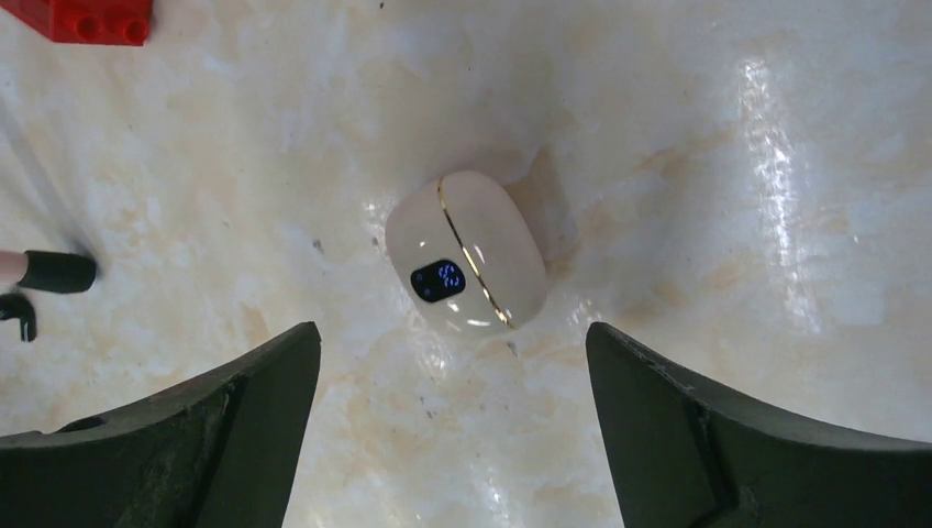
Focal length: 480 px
Prompt: sideways move needed to align with the small cream rounded charging case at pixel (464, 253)?
Response: It's 0.003m to the right.

Prompt: Estimate how much forward motion is left before the fingertips come level with the small cream rounded charging case.
Response: 0.013m or so.

